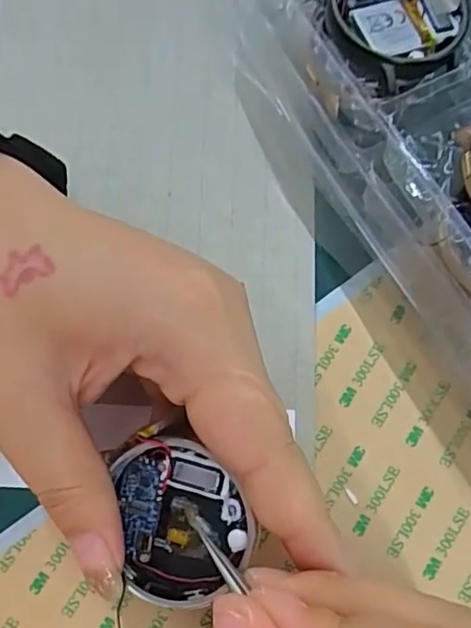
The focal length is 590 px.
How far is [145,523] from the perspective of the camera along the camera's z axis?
149 mm

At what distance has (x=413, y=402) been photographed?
20.3 cm

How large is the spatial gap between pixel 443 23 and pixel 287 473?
0.156 m

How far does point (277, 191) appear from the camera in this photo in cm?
23.7

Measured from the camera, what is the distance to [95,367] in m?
0.145

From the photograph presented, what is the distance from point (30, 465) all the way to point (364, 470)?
0.362ft

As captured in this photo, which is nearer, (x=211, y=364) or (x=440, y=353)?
(x=211, y=364)

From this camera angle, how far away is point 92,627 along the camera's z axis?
0.170 meters

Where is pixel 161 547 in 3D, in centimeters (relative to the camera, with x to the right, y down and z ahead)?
(-2.0, 6.4, 15.1)

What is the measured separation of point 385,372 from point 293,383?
3.3 centimetres

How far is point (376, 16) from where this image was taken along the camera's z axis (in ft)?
0.671

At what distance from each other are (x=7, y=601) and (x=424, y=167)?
0.188 meters

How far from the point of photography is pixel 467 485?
193mm

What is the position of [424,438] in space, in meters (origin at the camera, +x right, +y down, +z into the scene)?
(0.065, 0.044, 0.198)

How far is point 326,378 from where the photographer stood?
20.5 cm

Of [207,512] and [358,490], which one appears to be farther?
[358,490]

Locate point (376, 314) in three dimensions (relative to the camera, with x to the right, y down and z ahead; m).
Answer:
(0.050, 0.002, 0.215)

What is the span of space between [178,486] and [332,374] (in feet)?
0.259

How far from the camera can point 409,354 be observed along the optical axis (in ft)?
0.688
